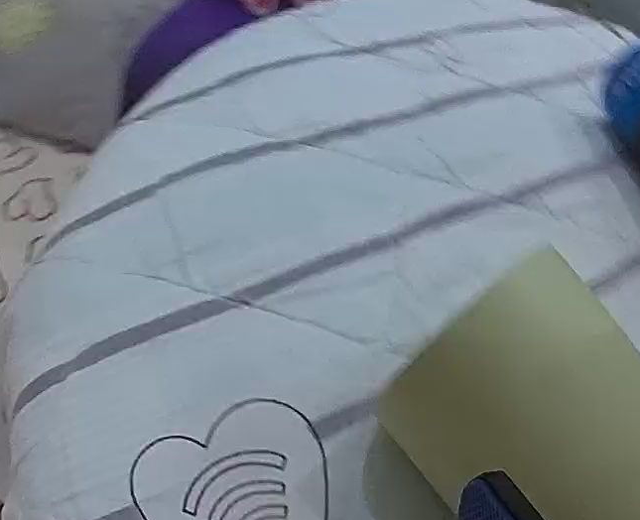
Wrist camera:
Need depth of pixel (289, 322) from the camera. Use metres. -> 0.226 m or so.
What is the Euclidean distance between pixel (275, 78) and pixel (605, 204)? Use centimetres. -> Around 18.7 cm.
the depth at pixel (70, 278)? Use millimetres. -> The depth is 229 mm.
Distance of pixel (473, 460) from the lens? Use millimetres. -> That's 156 mm.
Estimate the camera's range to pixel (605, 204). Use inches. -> Maybe 11.7 in.
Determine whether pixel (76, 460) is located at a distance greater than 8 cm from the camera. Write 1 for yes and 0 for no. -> 1
